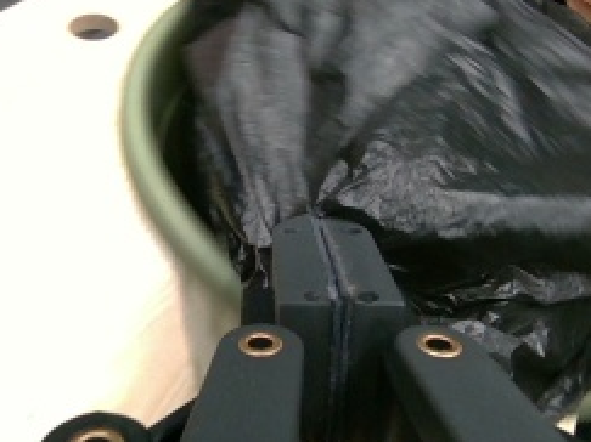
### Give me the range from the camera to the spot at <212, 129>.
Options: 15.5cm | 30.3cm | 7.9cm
15.5cm

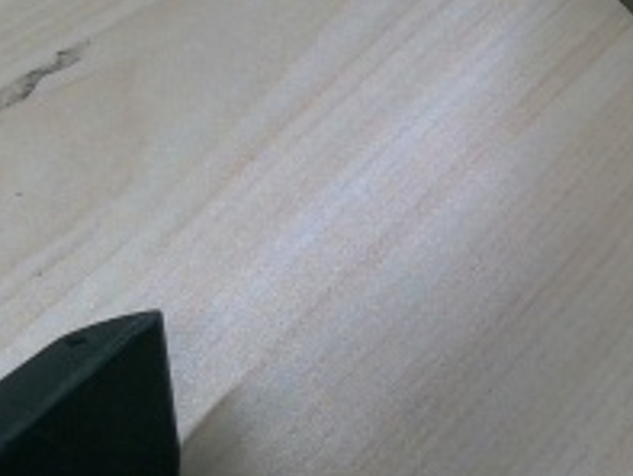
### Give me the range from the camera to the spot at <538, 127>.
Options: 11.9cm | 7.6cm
11.9cm

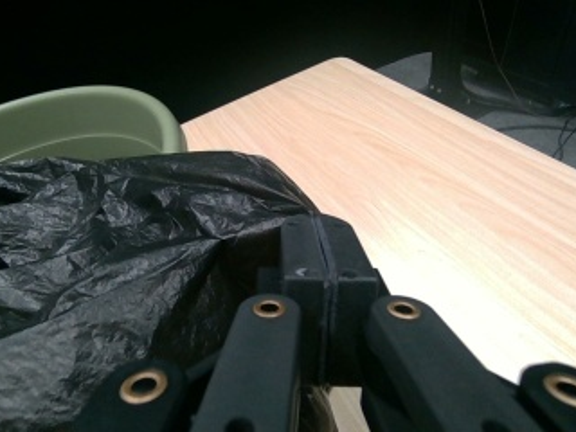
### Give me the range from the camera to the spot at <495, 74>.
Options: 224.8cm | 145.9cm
145.9cm

